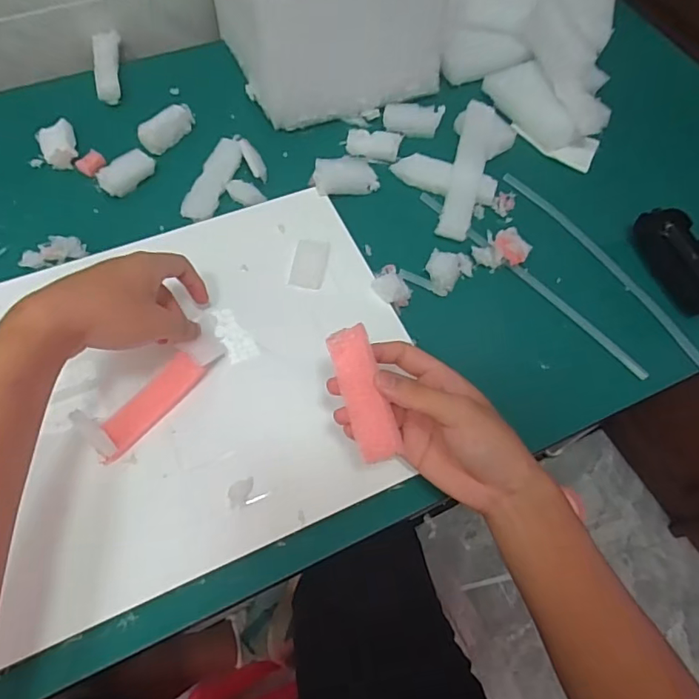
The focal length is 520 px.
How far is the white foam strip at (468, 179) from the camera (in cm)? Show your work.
Opposite edges: (484, 104), (450, 239)
Physical span: about 14.2 cm
Span in the image = sqrt((484 - 450)^2 + (239 - 104)^2) = 139 px
Depth = focal length * physical span / span in the image = 520 * 14.2 / 139 = 53.1 cm
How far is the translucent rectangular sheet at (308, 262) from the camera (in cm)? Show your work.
Opposite edges: (314, 240), (304, 289)
Physical span: about 4.5 cm
Span in the image = sqrt((314 - 304)^2 + (289 - 240)^2) = 50 px
Depth = focal length * physical span / span in the image = 520 * 4.5 / 50 = 46.8 cm
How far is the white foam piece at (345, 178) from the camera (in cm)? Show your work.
Opposite edges: (310, 181), (379, 181)
Physical span: about 7.0 cm
Span in the image = 379 - 310 = 69 px
Depth = focal length * physical span / span in the image = 520 * 7.0 / 69 = 52.8 cm
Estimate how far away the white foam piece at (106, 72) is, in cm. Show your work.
Opposite edges: (106, 32), (107, 105)
Physical span: about 8.4 cm
Span in the image = sqrt((107 - 106)^2 + (105 - 32)^2) = 73 px
Depth = focal length * physical span / span in the image = 520 * 8.4 / 73 = 59.8 cm
